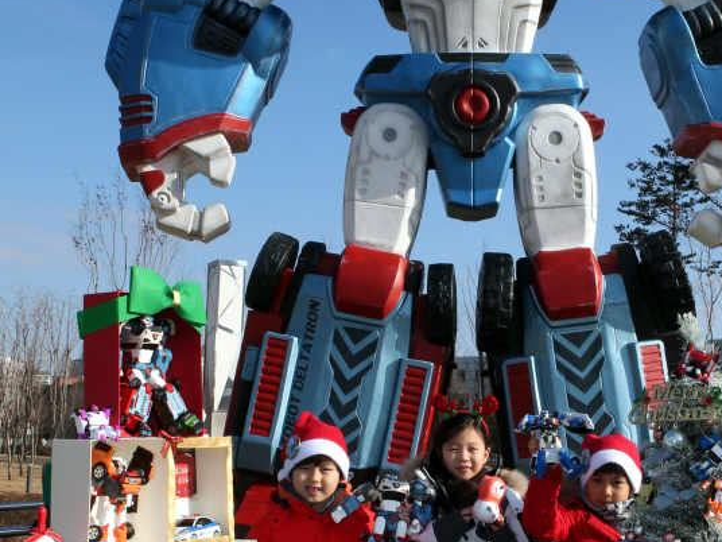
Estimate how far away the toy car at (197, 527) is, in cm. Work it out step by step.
Edges: (174, 532), (220, 527)
Actual span ≈ 14.0 cm
Apparent span = √((220 - 174)² + (532 - 527)²) = 46 px
Focal length ≈ 970 px
Depth = focal length · actual span / apparent span = 970 · 14.0 / 46 = 295.2 cm
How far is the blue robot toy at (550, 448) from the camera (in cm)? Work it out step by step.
Edges: (516, 429), (593, 429)
Actual span ≈ 22.6 cm
Apparent span = 593 - 516 = 77 px
Depth = focal length · actual span / apparent span = 970 · 22.6 / 77 = 284.7 cm
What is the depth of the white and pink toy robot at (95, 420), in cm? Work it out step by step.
Edges: (76, 430), (119, 430)
Actual span ≈ 12.7 cm
Apparent span = 119 - 76 = 43 px
Depth = focal length · actual span / apparent span = 970 · 12.7 / 43 = 286.5 cm
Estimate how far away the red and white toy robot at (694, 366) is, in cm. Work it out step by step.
Edges: (681, 359), (713, 369)
Actual span ≈ 10.1 cm
Apparent span = √((713 - 681)² + (369 - 359)²) = 34 px
Depth = focal length · actual span / apparent span = 970 · 10.1 / 34 = 288.1 cm
